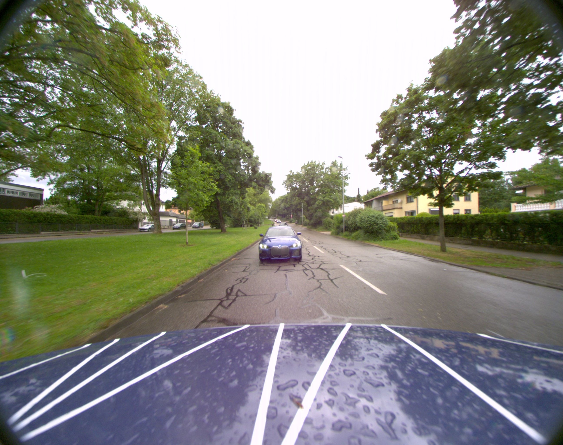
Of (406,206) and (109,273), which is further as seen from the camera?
(406,206)

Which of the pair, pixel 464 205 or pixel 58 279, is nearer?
pixel 58 279

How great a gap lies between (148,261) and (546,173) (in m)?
21.6

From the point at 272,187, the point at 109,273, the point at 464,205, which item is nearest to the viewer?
the point at 109,273

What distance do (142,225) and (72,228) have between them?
16.5 metres

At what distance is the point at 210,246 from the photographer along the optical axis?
12.4m

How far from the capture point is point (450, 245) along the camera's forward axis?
12422 mm

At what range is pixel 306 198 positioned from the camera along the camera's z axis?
42373mm

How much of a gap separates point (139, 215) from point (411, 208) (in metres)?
50.9

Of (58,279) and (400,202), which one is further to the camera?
(400,202)

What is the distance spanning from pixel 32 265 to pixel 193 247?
6.22 meters

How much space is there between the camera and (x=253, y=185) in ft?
70.0

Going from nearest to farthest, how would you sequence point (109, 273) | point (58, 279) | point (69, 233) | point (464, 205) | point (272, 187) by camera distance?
1. point (58, 279)
2. point (109, 273)
3. point (272, 187)
4. point (69, 233)
5. point (464, 205)

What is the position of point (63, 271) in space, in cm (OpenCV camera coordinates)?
(-680, 145, 615)

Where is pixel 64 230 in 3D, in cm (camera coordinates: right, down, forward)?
(-2773, 77, 2514)

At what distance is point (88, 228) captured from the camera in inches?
1120

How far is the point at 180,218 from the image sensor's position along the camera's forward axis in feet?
218

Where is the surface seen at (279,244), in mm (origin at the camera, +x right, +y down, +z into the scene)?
(-114, 822, 8050)

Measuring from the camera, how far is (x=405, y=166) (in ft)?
28.4

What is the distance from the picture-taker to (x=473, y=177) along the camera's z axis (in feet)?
30.6

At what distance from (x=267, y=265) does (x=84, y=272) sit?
19.0 feet

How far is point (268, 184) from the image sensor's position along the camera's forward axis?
2243 centimetres

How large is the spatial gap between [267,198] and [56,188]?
5376 centimetres
